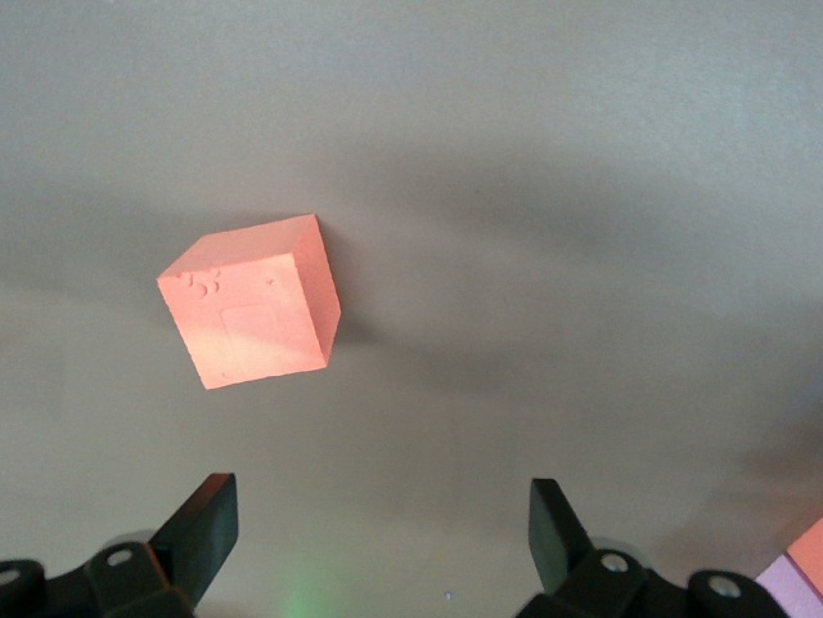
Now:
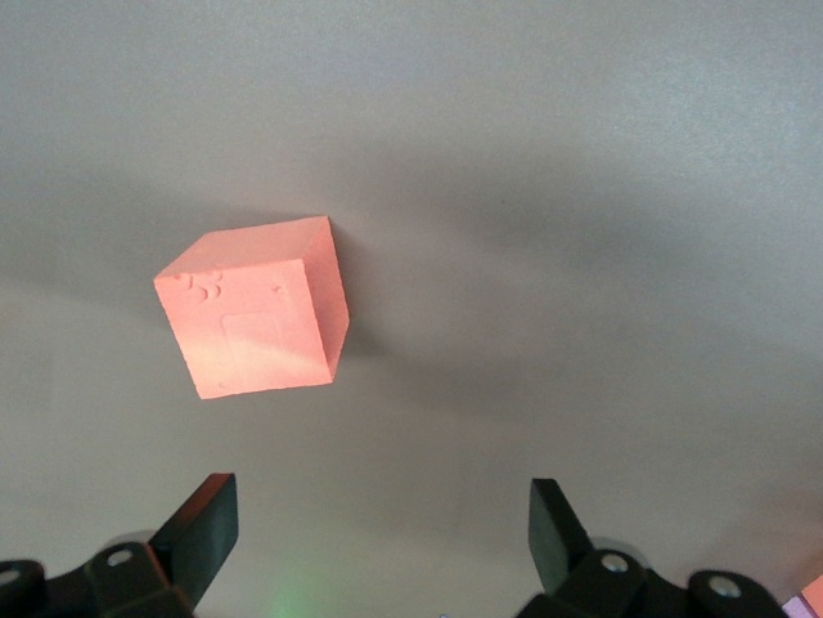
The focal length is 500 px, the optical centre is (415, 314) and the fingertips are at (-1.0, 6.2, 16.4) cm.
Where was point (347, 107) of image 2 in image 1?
[327, 112]
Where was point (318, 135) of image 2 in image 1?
[302, 139]
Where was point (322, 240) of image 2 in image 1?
[310, 236]
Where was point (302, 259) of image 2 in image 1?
[292, 253]
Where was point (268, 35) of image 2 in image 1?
[250, 49]
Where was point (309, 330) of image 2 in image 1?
[302, 319]
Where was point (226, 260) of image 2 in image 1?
[223, 258]
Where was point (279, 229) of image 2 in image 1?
[270, 228]
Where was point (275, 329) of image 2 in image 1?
[271, 320]
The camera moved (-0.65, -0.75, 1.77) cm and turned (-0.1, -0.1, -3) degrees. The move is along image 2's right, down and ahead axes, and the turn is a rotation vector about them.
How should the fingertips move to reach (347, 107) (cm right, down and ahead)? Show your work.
In image 1: (327, 112)
Lens distortion: small
Without the rotation = (327, 112) rotated by (0.1, 0.1, 3) degrees = (339, 107)
Shift in x = 339 - 347 = -8 px, too small to triangulate
Depth by eye ~ 22.2 cm
Right of the camera = (x - centre x) * depth / focal length = (347 - 415) * 22.2 / 500 = -3.0 cm
Down from the camera = (y - centre y) * depth / focal length = (107 - 314) * 22.2 / 500 = -9.2 cm
Offset = (right, down, depth) - fingertips = (-3.0, -9.2, 22.2) - (-1.0, 6.2, 16.4) = (-2.0, -15.4, 5.8) cm
Between the fingers? no
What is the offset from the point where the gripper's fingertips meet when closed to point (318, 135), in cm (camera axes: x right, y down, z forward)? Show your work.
In image 1: (302, 139)
Lens distortion: small
Without the rotation = (302, 139) rotated by (0.1, 0.1, 3) degrees = (312, 132)
Shift in x = 312 - 318 = -6 px, too small to triangulate
Depth by eye ~ 22.8 cm
Right of the camera = (x - centre x) * depth / focal length = (318 - 415) * 22.8 / 500 = -4.4 cm
Down from the camera = (y - centre y) * depth / focal length = (135 - 314) * 22.8 / 500 = -8.2 cm
Offset = (right, down, depth) - fingertips = (-4.4, -8.2, 22.8) - (-1.0, 6.2, 16.4) = (-3.4, -14.4, 6.4) cm
Between the fingers? no
